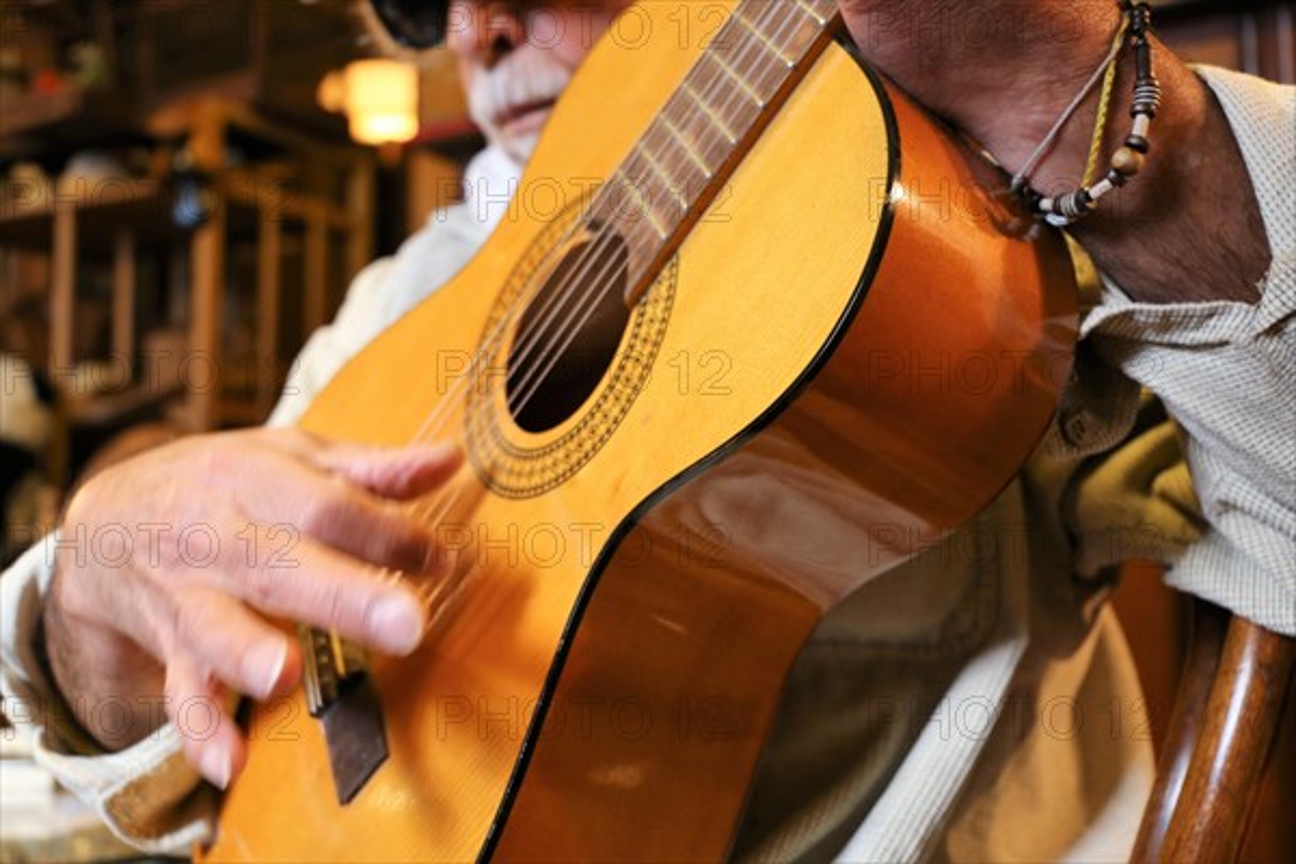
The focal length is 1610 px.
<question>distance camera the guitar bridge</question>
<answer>About 75.0 centimetres</answer>
